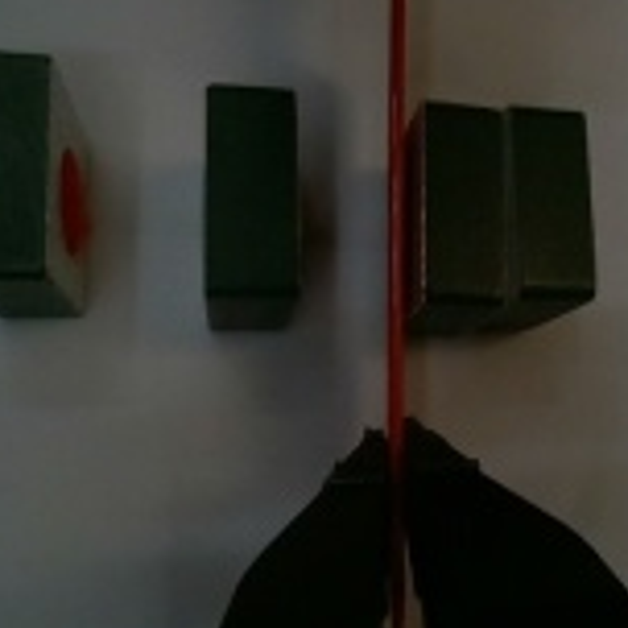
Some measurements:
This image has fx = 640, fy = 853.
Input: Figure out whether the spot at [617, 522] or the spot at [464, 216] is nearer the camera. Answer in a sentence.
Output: In the depth comparison of the spot at [464, 216] and the spot at [617, 522], the closer one is the spot at [464, 216].
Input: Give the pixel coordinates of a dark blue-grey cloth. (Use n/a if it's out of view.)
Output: n/a
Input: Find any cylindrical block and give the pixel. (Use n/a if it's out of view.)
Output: n/a
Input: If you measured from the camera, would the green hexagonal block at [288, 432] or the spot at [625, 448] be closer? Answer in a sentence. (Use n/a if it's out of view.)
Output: n/a
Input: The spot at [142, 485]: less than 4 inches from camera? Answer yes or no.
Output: No
